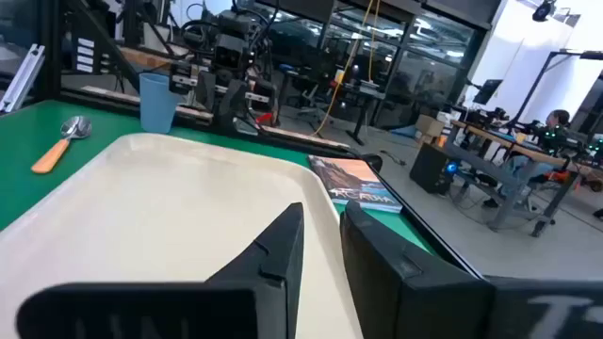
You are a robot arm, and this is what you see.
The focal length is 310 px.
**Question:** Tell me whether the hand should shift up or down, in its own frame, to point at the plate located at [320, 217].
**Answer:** down

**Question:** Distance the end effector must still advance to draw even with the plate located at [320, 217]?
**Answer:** about 31 centimeters

